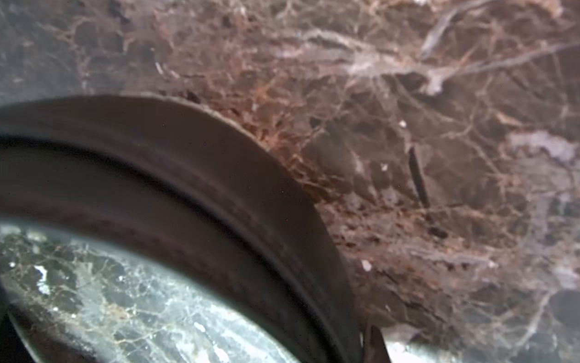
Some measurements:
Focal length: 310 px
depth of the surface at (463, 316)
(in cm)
8.7
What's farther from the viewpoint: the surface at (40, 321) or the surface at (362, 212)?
surface at (40, 321)
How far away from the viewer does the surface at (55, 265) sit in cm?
14.0
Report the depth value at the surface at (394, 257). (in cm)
9.0
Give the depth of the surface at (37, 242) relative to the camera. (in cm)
13.9
